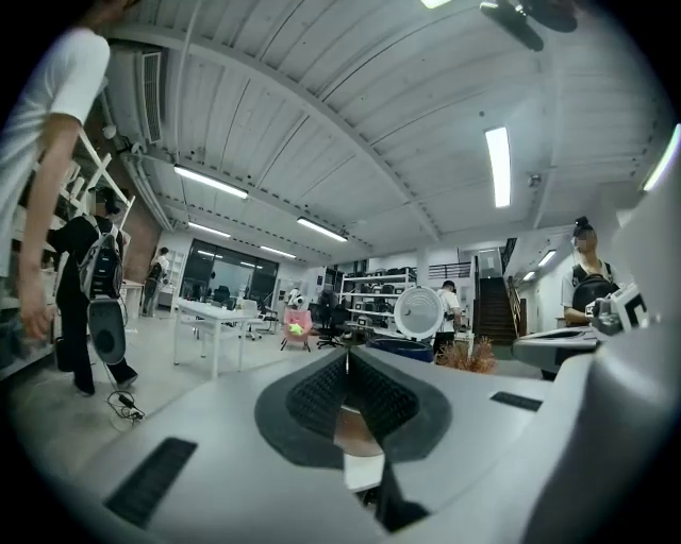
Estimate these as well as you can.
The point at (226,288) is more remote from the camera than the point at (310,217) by 0.71 meters.
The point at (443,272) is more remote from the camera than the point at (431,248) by 4.20 meters.
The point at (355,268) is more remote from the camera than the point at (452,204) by 4.30 meters.
